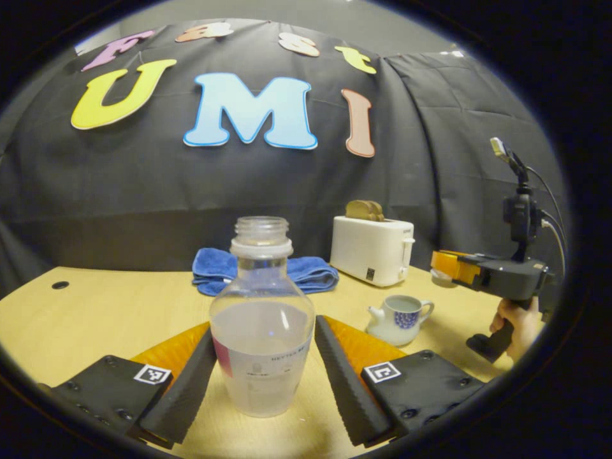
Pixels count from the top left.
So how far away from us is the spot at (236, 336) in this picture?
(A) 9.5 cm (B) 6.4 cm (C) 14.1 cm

A

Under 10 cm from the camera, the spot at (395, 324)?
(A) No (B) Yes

A

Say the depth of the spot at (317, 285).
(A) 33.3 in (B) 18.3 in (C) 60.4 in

B

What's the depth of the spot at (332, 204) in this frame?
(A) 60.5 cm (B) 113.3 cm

A

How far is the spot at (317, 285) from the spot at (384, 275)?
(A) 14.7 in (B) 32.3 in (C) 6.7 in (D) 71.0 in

C

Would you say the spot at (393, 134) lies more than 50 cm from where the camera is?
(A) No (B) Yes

B

